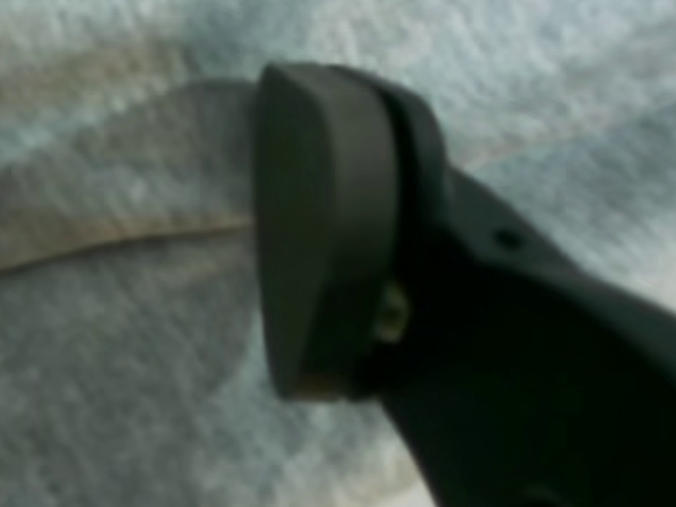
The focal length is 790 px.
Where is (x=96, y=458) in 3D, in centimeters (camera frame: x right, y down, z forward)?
(-3.4, 2.9, 11.1)

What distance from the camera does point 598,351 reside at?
7.3 centimetres

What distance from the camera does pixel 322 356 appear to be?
9.0 cm

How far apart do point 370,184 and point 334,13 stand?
0.044m

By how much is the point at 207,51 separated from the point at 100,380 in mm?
50

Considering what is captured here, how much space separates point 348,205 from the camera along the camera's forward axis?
8.2 centimetres

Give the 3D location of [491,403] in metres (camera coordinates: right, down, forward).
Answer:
(0.014, 0.014, 0.085)

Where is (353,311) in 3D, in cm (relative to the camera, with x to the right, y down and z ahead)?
(0.1, 0.6, 8.7)

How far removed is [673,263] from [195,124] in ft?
0.258

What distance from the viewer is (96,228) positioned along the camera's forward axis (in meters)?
0.108

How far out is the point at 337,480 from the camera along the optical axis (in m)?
0.126

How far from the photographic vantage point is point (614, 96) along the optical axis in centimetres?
13.5

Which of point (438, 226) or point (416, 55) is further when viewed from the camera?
point (416, 55)

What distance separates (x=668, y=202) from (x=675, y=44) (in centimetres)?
2.5

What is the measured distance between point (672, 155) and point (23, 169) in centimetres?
10.1

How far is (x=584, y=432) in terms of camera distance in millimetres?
75

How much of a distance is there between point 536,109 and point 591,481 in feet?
0.226

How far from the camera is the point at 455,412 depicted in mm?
90

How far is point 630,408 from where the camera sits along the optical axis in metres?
0.071
